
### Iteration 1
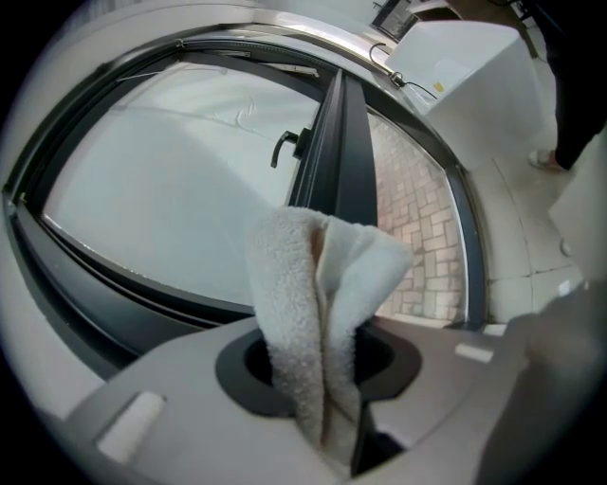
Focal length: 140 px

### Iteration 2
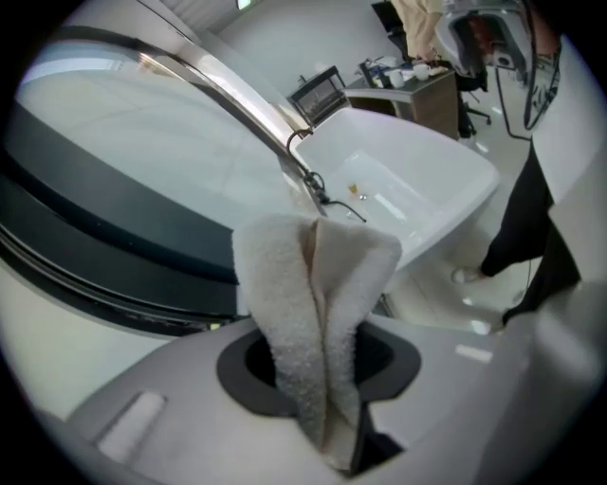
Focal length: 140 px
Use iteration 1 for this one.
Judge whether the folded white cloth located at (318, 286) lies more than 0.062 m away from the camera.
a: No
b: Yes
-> b
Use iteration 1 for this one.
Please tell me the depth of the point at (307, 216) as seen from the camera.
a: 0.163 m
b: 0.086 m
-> b
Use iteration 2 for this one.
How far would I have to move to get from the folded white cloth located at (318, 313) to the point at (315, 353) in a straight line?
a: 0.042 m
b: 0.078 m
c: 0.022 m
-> c
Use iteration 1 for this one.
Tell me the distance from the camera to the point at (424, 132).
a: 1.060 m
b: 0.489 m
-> b
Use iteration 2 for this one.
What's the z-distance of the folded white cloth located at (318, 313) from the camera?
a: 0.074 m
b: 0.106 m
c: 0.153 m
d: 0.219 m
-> a
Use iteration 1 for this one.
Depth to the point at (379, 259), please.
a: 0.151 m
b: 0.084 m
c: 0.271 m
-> b
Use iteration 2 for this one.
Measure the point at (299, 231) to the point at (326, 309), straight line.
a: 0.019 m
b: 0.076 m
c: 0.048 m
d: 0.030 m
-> c
